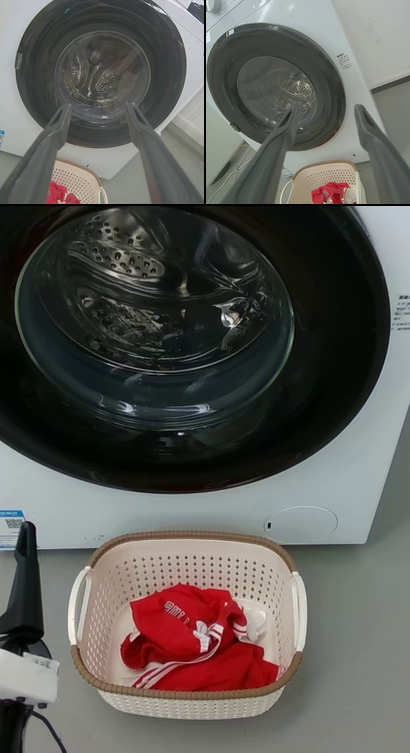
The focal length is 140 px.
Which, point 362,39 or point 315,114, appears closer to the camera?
point 315,114

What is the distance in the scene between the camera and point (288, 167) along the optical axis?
30.04 inches

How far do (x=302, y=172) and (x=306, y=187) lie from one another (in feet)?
0.233

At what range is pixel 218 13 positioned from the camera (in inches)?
16.70

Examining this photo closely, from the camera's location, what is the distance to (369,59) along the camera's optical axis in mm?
938

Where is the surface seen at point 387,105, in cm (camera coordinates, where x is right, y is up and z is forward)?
(52.9, -2.3, 88.2)

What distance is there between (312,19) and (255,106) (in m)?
0.418

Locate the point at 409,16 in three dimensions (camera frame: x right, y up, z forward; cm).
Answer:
(61.1, 51.8, 75.3)

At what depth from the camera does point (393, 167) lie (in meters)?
0.059

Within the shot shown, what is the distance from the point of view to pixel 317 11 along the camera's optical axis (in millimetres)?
352

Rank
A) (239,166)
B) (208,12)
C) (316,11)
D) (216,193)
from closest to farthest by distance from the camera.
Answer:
(316,11) < (208,12) < (216,193) < (239,166)

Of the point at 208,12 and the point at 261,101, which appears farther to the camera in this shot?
the point at 261,101

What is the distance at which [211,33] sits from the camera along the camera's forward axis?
1.508ft

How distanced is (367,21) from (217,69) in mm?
845

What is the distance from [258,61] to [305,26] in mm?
204

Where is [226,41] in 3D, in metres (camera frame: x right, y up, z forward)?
(-0.231, 0.174, 0.418)

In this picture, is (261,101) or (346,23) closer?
(261,101)

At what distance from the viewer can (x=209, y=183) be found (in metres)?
1.168

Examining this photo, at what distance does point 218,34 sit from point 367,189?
78.0cm

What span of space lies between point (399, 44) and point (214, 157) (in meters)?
1.677

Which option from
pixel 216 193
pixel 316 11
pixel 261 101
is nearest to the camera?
pixel 316 11

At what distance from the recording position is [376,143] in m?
0.073

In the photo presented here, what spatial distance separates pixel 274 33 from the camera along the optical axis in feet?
1.197
